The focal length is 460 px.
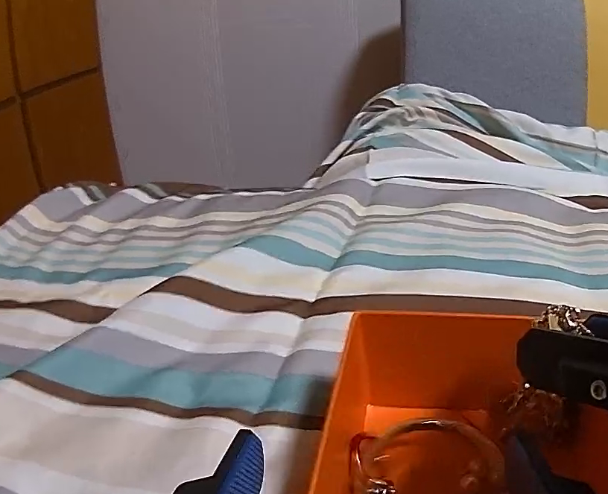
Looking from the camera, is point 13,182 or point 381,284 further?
point 13,182

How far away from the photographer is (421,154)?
1.758 ft

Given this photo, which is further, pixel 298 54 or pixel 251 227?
pixel 298 54

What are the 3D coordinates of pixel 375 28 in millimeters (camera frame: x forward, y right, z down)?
(1128, 164, -591)

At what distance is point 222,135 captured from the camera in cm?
137.7

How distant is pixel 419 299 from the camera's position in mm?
264

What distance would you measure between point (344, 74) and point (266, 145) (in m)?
0.31

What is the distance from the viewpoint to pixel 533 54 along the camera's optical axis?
78.5 centimetres

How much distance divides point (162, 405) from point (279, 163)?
3.949 feet

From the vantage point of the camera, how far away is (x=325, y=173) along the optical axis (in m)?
0.58

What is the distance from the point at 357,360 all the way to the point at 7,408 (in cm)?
21.1

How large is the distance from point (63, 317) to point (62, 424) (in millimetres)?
110

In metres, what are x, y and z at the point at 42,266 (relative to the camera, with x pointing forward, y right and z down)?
(0.389, -0.251, 0.008)

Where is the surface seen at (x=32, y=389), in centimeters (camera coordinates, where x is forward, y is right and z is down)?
(23.2, -16.6, 7.5)

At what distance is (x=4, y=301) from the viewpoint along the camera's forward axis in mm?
343

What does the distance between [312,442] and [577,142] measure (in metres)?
0.82

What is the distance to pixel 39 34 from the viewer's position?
3.335 ft

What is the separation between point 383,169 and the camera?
499 millimetres

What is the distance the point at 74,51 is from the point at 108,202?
1.01 m

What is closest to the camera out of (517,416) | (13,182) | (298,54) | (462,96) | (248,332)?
(517,416)

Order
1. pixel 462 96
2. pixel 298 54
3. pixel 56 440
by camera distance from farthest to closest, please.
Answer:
pixel 298 54 → pixel 462 96 → pixel 56 440

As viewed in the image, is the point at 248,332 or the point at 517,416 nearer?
the point at 517,416

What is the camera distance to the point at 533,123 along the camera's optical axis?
0.78m
